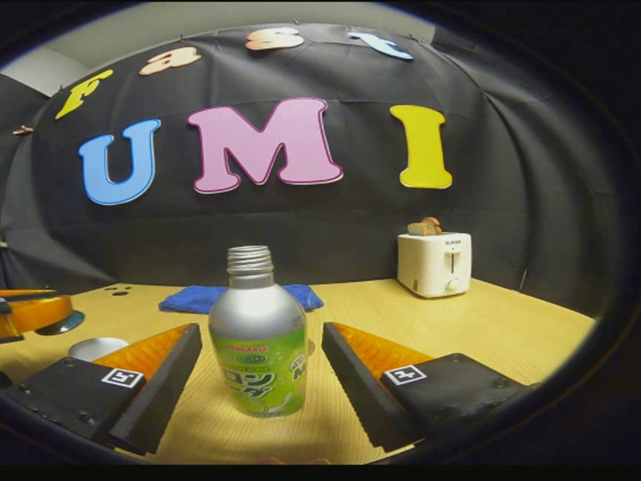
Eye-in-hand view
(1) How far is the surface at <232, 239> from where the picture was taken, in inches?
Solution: 23in
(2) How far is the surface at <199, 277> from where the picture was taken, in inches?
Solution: 24in
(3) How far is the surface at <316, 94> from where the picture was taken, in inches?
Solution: 21in
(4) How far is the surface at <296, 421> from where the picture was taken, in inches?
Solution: 6in
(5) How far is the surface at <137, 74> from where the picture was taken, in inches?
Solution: 17in
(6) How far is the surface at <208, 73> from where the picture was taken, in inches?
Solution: 19in
